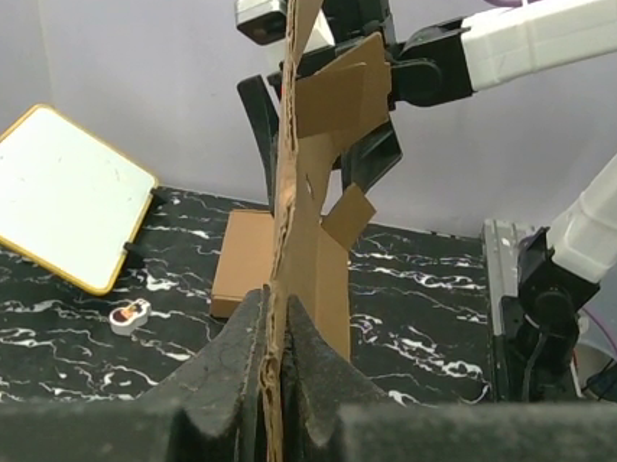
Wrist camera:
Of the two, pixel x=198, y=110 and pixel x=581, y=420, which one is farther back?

Looks like pixel x=198, y=110.

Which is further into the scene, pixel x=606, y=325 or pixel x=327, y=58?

My answer is pixel x=606, y=325.

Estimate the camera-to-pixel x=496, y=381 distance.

I'd estimate 62.4 cm.

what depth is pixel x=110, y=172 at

It's 81.9 cm away.

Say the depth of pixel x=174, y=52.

I'd estimate 86.1 cm.

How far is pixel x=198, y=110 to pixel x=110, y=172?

It's about 17.7 cm.

